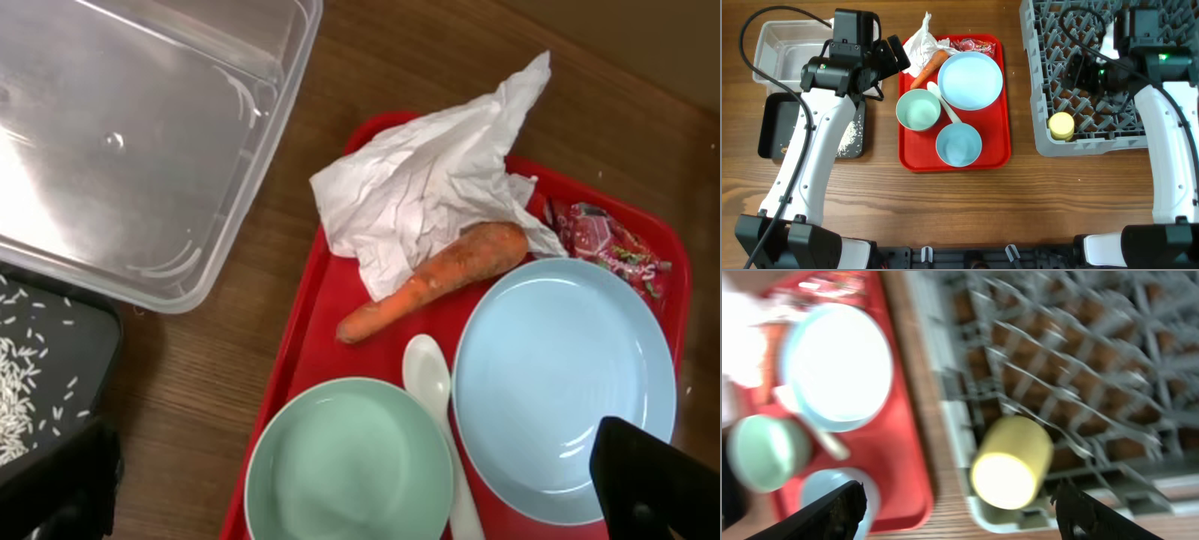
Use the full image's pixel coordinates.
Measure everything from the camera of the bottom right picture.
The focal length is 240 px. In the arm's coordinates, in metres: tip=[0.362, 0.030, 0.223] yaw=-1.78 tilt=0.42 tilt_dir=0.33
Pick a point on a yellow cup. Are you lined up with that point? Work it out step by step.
Yellow cup: at (1011, 463)
Going straight down, the gripper lands at: (995, 424)
Gap right in the image: about 0.020 m
Gap up in the image: about -0.023 m
Image right, in the arm's axes = (cos(yaw), sin(yaw)) = (cos(-1.78), sin(-1.78)) = (-0.208, -0.978)
Image up, in the arm's axes = (-sin(yaw), cos(yaw)) = (0.978, -0.208)
Move = gap right * image right + gap up * image up = 0.020 * (-0.208, -0.978) + (-0.023) * (0.978, -0.208) = (-0.027, -0.015) m
New position = tip + move = (0.362, 0.030) + (-0.027, -0.015) = (0.335, 0.015) m
Length of the move = sqrt((-0.027)^2 + (-0.015)^2) = 0.031 m
Lined up (within 0.02 m)? 0.031 >= 0.02, so no
